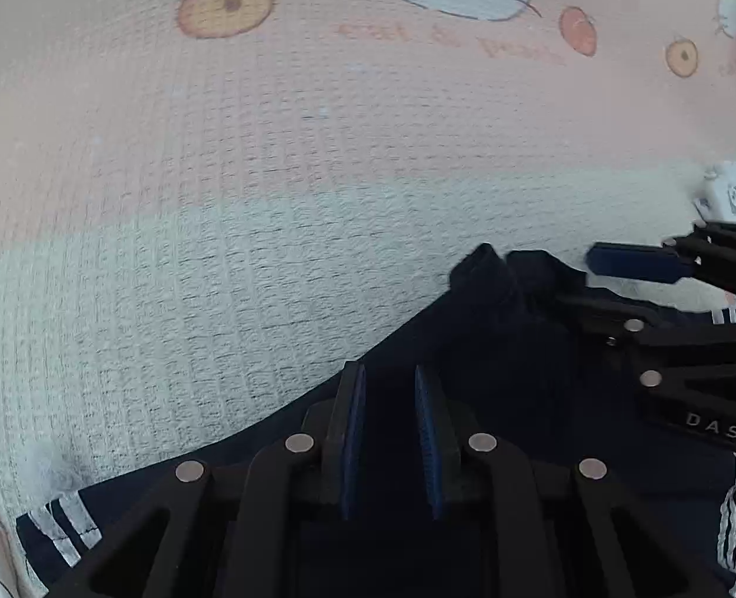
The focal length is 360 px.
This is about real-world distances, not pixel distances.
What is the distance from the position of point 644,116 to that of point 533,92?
186 mm

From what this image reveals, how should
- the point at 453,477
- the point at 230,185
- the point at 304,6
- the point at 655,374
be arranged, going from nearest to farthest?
1. the point at 453,477
2. the point at 655,374
3. the point at 230,185
4. the point at 304,6

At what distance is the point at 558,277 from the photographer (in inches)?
6.34

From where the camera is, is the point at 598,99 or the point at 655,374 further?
the point at 598,99

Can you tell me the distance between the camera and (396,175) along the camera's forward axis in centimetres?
16.6

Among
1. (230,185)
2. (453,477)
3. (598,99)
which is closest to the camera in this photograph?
(453,477)

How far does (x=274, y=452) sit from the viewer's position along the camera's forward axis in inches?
2.99

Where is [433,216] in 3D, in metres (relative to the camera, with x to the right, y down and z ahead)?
(0.030, -0.038, 0.162)

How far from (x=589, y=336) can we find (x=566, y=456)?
0.184 ft

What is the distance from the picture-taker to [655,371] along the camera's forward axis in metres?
0.112

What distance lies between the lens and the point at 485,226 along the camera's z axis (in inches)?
6.59

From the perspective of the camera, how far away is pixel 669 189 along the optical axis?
234 mm

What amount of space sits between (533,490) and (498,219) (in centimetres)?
13.9

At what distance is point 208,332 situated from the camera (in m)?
0.125

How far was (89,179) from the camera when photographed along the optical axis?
13.4cm

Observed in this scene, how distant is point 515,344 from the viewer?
0.477ft

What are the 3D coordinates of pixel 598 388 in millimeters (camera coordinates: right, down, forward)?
(107, 44, 142)

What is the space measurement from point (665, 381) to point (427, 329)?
103 mm

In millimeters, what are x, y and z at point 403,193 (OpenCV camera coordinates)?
(16, -49, 163)

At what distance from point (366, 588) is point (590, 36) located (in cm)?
52.0

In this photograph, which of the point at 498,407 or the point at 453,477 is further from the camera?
the point at 498,407

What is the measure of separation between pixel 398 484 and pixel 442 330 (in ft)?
0.208
